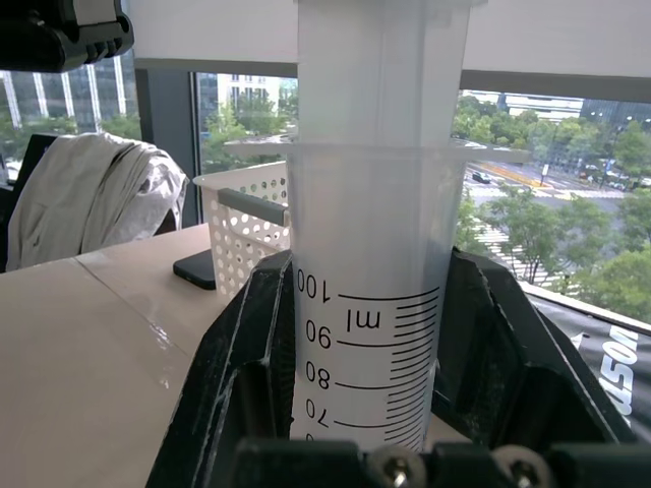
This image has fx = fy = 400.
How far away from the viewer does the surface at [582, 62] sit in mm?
about 405 mm
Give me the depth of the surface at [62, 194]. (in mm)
about 779 mm
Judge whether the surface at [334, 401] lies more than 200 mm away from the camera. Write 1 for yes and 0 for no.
0
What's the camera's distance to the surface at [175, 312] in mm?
about 367 mm
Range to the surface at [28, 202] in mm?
about 773 mm
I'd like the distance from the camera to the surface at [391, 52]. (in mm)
about 68 mm
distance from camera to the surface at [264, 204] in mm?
about 284 mm
